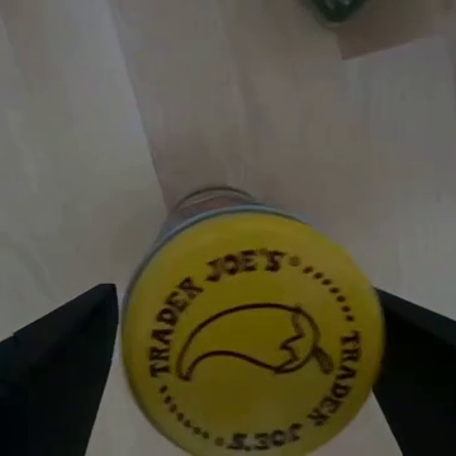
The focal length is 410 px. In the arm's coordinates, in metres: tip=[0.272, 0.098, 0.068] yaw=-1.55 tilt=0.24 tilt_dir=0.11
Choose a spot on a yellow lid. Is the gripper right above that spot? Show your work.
Yellow lid: at (253, 335)
Spot straight below the gripper: (233, 299)
Gap right in the picture ≈ 0.001 m
Gap up in the picture ≈ 0.002 m
Picture right, in the arm's axes = (cos(yaw), sin(yaw)) = (cos(-1.55), sin(-1.55)) = (0.021, -1.000)
Picture up, in the arm's axes = (-sin(yaw), cos(yaw)) = (1.000, 0.021)
Move = gap right * picture right + gap up * picture up = 0.001 * (0.021, -1.000) + 0.002 * (1.000, 0.021) = (0.002, -0.001) m
Target = tip + move = (0.272, 0.098) + (0.002, -0.001) = (0.274, 0.097) m
Distance to move = sqrt(0.002^2 + (-0.001)^2) = 0.002 m
Lined up (within 0.02 m)? 0.002 < 0.02, so yes
